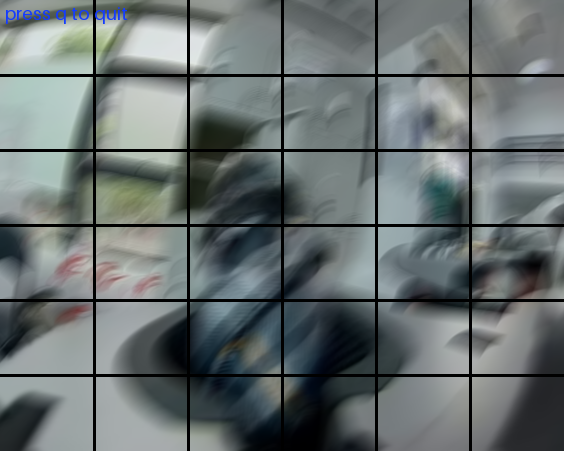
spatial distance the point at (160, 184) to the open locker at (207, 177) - 48.3 centimeters
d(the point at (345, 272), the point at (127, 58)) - 232.8 centimeters
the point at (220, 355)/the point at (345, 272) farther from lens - the point at (345, 272)
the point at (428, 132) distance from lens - 163.1 centimeters
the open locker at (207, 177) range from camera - 102.7 centimeters
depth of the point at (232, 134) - 93.7 centimeters
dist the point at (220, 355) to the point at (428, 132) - 250.3 centimeters
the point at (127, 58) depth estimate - 85.6 centimeters
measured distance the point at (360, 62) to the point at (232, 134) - 156.8 centimeters
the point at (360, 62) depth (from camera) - 135.2 centimeters
